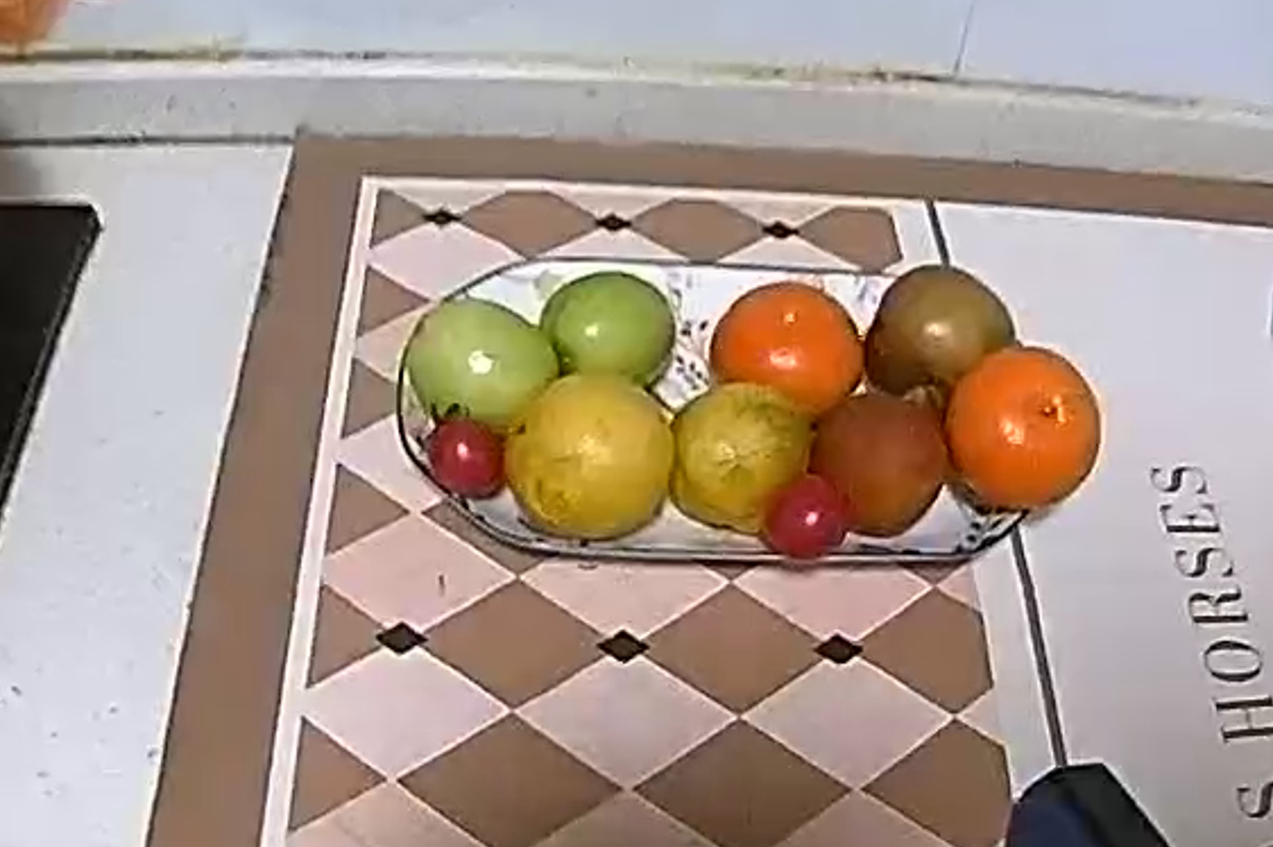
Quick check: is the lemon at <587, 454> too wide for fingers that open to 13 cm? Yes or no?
No.
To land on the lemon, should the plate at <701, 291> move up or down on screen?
Down.
